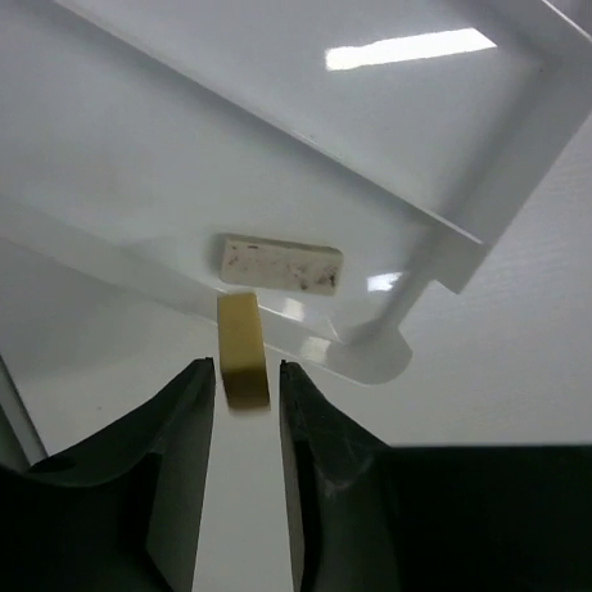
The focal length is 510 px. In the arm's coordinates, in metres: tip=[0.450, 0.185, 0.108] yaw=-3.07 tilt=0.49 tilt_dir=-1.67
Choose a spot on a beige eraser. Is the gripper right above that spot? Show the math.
Beige eraser: at (242, 353)
Spot straight below the gripper: (242, 371)
Offset right in the image ≈ 0.000 m
Offset up in the image ≈ 0.009 m
Image right, in the arm's axes = (cos(yaw), sin(yaw)) = (cos(-3.07), sin(-3.07)) = (-0.997, -0.072)
Image up, in the arm's axes = (-sin(yaw), cos(yaw)) = (0.072, -0.997)
Move = offset right × image right + offset up × image up = 0.000 × (-0.997, -0.072) + 0.009 × (0.072, -0.997) = (0.001, -0.009) m
Target = tip + move = (0.450, 0.185) + (0.001, -0.009) = (0.451, 0.176) m
Distance to move = √(0.001² + (-0.009)²) = 0.009 m
Lined up (within 0.02 m)? 0.009 < 0.02, so yes
